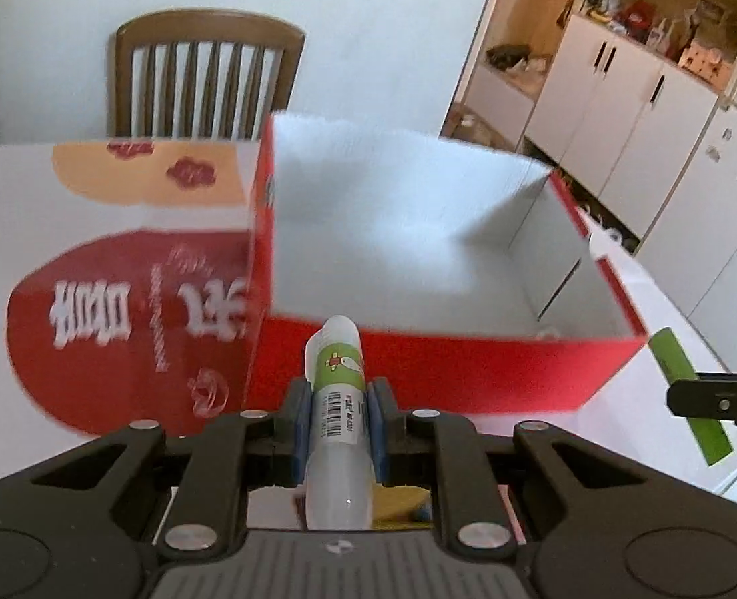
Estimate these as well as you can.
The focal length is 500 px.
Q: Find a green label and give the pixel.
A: (337, 399)
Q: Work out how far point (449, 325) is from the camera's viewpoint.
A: 0.425 meters.
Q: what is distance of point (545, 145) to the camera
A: 2.560 meters.
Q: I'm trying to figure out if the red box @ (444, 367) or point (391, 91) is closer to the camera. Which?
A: The red box @ (444, 367).
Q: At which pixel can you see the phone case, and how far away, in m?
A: I can't spot any phone case.
